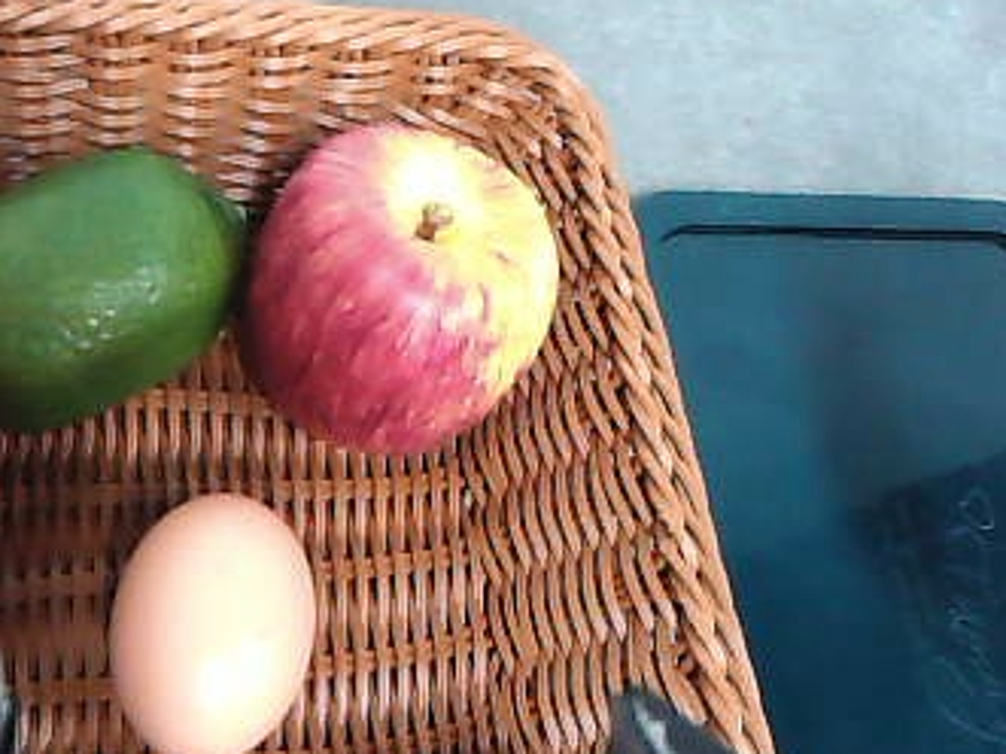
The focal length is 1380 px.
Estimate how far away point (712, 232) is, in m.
0.425
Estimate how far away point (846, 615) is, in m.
0.381
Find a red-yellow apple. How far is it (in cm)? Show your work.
Location: (405, 259)
Edge pixels: (325, 437), (470, 146)
Size in the image = √((470 − 325)² + (437 − 146)²) = 325 px
Real size ≈ 7.6 cm
Distance from the camera = focal length × real size / size in the image = 1380 × 7.6 / 325 = 32.3 cm
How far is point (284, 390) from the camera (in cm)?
32.3
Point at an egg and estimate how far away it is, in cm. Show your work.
Location: (211, 633)
Edge pixels: (110, 629), (314, 629)
Size in the image = 314 − 110 = 204 px
Real size ≈ 4.3 cm
Distance from the camera = focal length × real size / size in the image = 1380 × 4.3 / 204 = 29.1 cm
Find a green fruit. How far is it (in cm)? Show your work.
Location: (83, 284)
Edge pixels: (18, 186), (124, 398)
Size in the image = √((124 − 18)² + (398 − 186)²) = 237 px
Real size ≈ 5.1 cm
Distance from the camera = focal length × real size / size in the image = 1380 × 5.1 / 237 = 29.7 cm
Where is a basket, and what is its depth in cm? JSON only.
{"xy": [527, 570], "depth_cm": 33.7}
